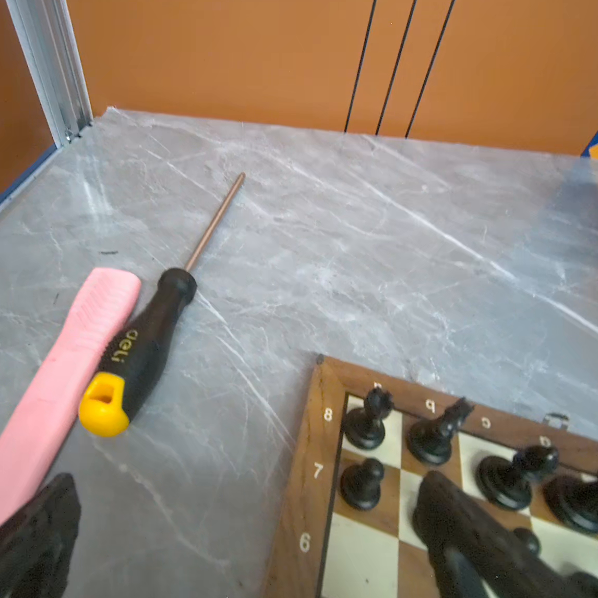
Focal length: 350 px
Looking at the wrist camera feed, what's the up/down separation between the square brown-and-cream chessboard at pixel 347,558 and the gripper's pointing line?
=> Down: 52 mm.
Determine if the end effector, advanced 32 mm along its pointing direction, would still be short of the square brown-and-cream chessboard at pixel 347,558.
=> Nope.
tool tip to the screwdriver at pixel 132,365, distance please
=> ~91 mm.
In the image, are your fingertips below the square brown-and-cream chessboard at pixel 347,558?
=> Nope.
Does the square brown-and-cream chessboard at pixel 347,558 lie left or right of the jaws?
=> Right.
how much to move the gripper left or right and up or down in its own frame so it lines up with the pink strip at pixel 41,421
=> Left: 95 mm, down: 34 mm.
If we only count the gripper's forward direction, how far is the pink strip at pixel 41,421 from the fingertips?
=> ~60 mm.
